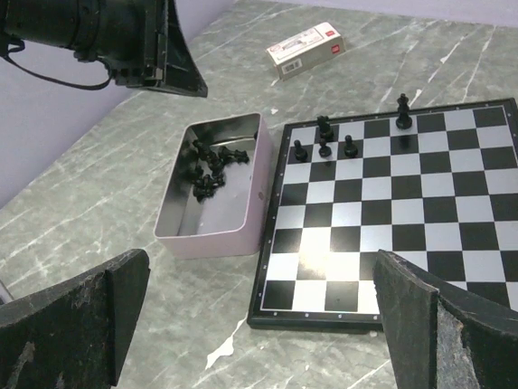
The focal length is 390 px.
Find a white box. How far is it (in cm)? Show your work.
Location: (314, 46)
Edge pixels: (274, 65), (339, 34)
Size in the image = sqrt((339 - 274)^2 + (65 - 34)^2) = 72 px
Physical size ≈ 11.2 cm
Depth = focal length * physical size / size in the image = 390 * 11.2 / 72 = 60.7 cm
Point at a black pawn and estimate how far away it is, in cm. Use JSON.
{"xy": [300, 152], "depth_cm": 49.7}
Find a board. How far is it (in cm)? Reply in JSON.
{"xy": [434, 199], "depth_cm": 40.7}
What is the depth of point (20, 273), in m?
0.55
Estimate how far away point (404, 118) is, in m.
0.47
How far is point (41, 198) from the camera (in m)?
0.64
